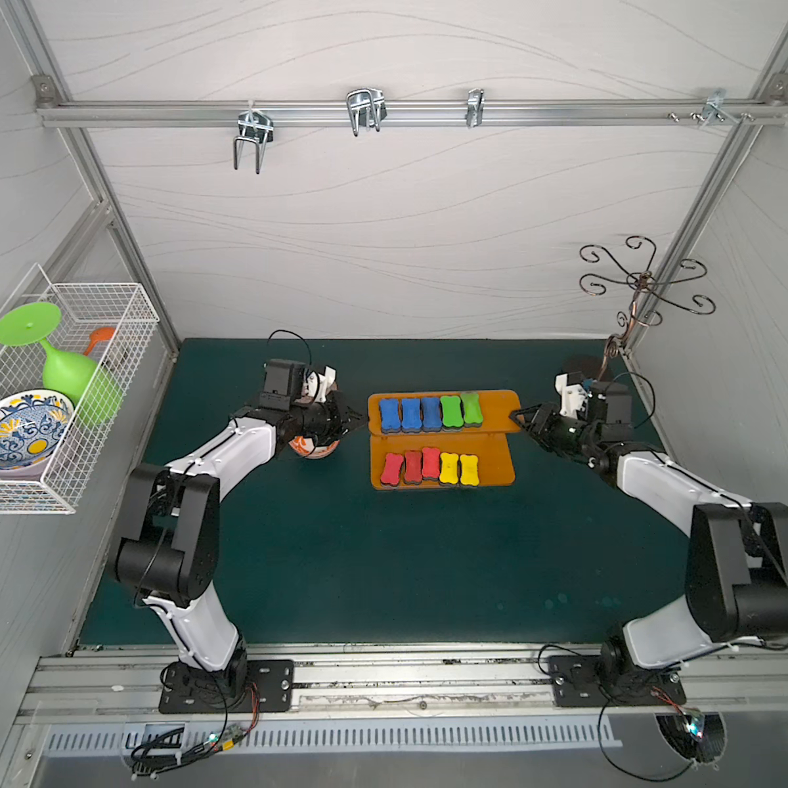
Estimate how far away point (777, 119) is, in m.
0.805
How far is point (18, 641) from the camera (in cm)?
73.4
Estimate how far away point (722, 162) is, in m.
0.895
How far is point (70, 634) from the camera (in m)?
0.851
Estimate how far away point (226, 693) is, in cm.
68.2
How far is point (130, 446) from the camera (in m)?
1.073
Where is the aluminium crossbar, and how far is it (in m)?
(701, 113), 0.794 m
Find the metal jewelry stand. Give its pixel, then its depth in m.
(645, 289), 0.899 m
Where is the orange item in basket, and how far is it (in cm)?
(98, 335), 78.3 cm
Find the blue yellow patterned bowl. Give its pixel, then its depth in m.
(23, 430), 0.640 m
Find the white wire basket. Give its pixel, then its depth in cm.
(42, 406), 64.0 cm
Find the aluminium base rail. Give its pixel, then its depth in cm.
(329, 686), 76.7 cm
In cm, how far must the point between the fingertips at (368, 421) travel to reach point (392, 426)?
5.3
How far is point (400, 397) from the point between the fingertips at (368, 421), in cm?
7.5
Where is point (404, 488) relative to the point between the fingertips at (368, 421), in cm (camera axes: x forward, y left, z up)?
6.5, -7.0, -14.0
